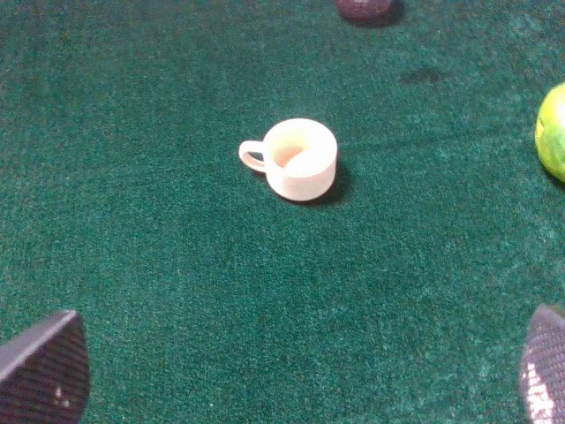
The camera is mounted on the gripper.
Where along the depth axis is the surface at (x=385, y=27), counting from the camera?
Its depth is about 53.6 centimeters.
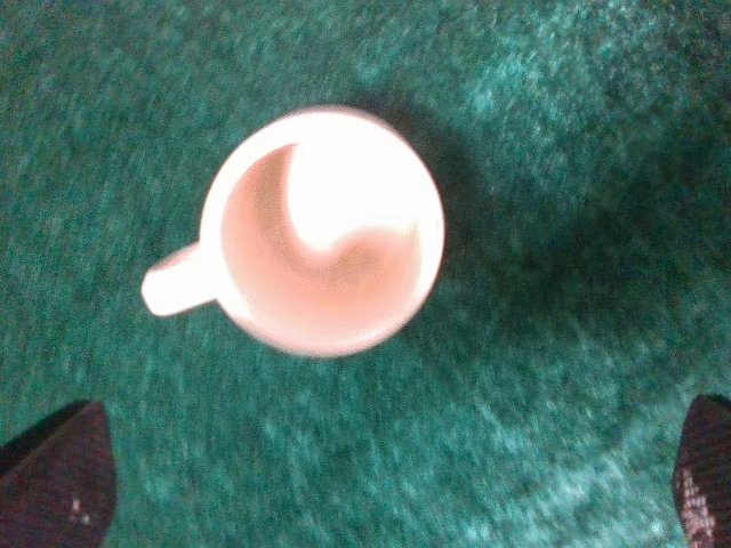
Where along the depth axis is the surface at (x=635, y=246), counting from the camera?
Its depth is about 20.6 centimeters.
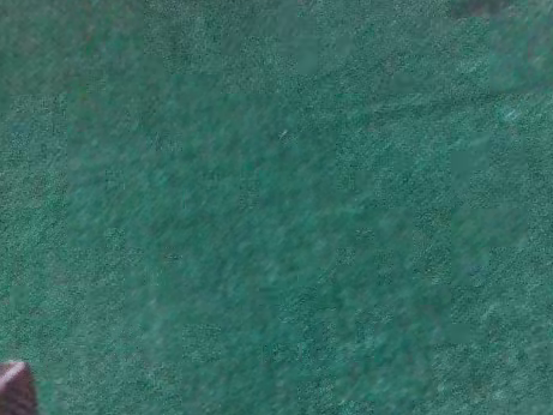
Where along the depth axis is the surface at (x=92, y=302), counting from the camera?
Its depth is about 40.0 centimeters.
